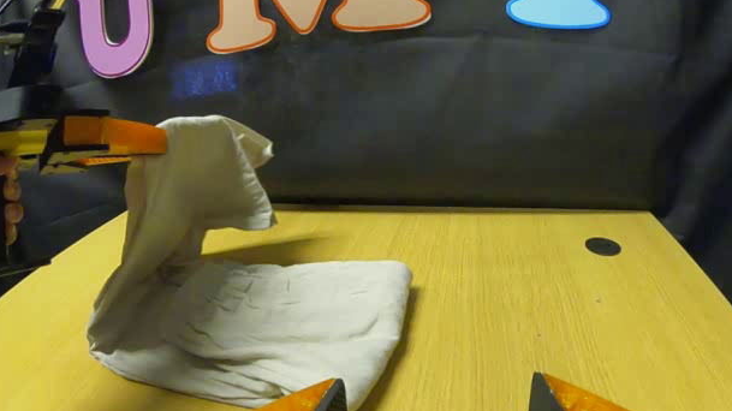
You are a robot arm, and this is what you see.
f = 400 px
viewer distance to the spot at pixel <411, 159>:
64.0 cm
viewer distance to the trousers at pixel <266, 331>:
36.5 cm
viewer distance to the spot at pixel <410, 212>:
68.6 cm
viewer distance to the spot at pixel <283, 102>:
64.0 cm
